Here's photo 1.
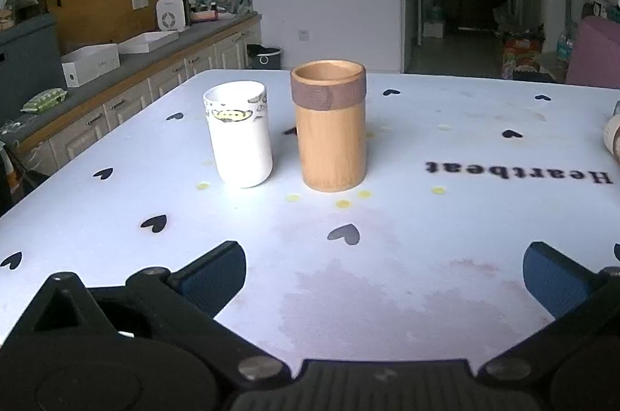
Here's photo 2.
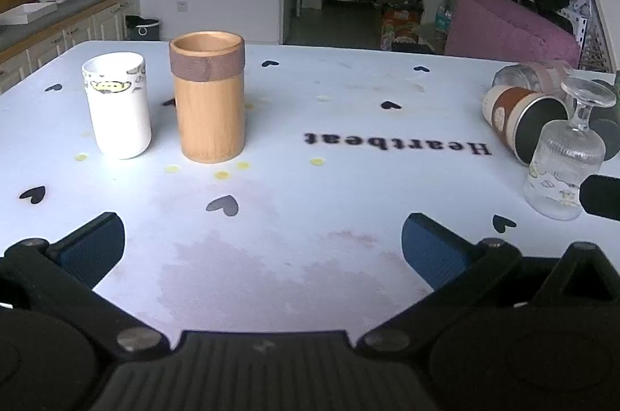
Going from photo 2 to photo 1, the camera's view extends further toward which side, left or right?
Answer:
Left
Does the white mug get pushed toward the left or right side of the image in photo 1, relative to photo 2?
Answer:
Right
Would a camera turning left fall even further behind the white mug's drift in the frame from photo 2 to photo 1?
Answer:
Yes
